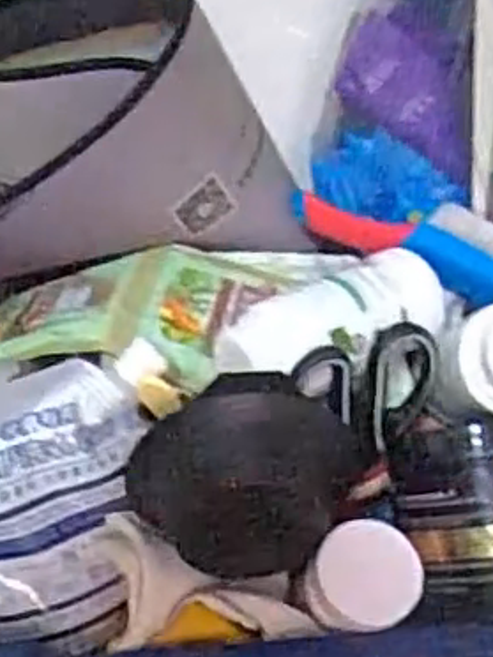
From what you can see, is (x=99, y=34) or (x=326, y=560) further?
(x=99, y=34)

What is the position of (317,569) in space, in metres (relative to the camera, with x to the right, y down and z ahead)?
(0.033, 0.113, 0.484)

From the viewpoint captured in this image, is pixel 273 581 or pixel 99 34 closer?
pixel 273 581

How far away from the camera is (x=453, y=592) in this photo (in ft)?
1.55

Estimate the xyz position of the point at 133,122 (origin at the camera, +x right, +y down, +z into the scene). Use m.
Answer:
(-0.055, -0.100, 0.497)

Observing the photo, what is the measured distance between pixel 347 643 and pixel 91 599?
0.413 ft

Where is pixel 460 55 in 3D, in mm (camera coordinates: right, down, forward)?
(107, -137, 517)

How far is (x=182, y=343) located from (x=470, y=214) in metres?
0.17

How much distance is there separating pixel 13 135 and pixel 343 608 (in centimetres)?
30.3

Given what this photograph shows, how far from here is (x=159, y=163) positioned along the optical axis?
0.52 m

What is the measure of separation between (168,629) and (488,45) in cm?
31.2

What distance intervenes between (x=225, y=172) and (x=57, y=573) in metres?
0.22

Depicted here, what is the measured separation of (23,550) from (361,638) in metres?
0.16

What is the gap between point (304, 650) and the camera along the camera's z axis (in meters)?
0.48

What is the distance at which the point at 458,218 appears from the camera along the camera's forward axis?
0.55 meters

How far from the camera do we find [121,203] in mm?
531

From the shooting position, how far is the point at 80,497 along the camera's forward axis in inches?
19.43

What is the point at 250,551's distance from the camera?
491mm

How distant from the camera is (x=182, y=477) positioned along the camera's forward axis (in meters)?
0.47

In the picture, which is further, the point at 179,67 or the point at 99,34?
the point at 99,34

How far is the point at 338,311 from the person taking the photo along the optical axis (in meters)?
0.51
